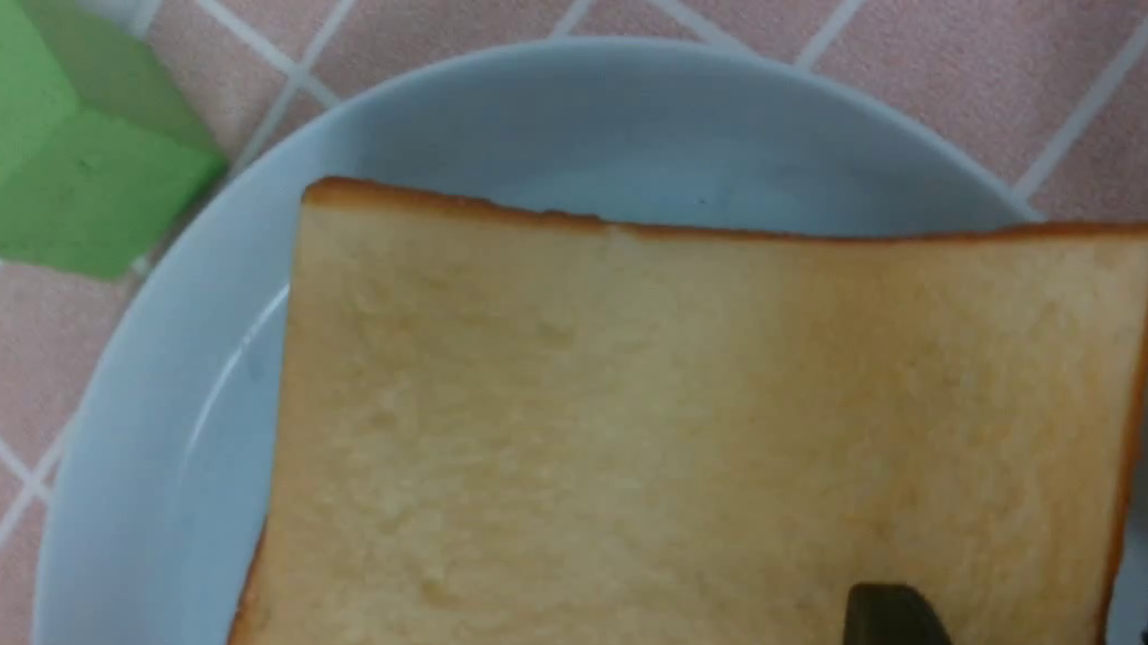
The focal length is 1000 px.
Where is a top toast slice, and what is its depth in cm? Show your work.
Location: (653, 443)
Endpoints: (272, 488), (1121, 536)
Size in the image = √((1121 − 272)² + (536 − 488)²) = 850 px
Real size ≈ 11.1 cm
Distance = focal length × real size / size in the image = 1000 × 11.1 / 850 = 13.1 cm
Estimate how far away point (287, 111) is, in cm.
19.7
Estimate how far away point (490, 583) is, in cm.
13.5
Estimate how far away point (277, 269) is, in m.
0.179
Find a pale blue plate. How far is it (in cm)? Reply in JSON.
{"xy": [154, 497], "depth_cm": 18.3}
